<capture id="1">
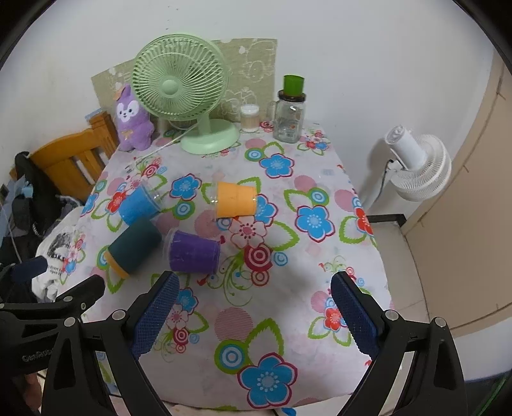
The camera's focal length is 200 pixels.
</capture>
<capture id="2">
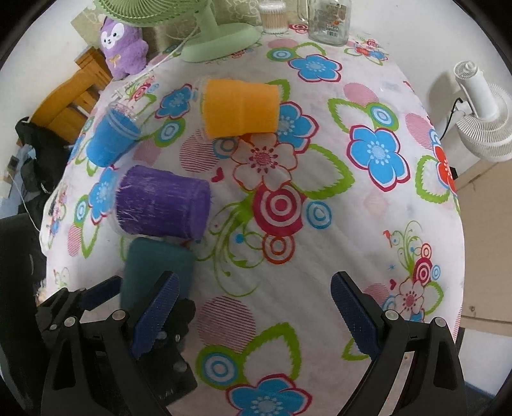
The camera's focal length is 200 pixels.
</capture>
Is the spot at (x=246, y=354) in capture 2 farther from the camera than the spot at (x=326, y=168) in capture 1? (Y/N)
N

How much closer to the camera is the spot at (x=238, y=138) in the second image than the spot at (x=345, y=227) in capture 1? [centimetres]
15.3 cm

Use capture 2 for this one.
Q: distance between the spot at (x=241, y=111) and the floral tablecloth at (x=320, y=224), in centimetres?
12.5 cm

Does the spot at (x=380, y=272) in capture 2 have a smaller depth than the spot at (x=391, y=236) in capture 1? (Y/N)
Y

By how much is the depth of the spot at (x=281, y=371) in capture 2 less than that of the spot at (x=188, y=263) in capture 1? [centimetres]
12.7 cm

